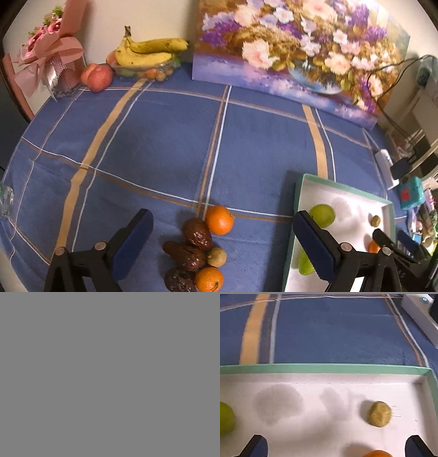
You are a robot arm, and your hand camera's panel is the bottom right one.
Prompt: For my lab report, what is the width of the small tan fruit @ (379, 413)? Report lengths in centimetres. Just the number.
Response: 2.3

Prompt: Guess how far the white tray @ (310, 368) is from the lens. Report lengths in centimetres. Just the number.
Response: 19.9

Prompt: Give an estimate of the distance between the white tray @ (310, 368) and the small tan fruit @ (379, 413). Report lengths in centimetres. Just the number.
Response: 8.5

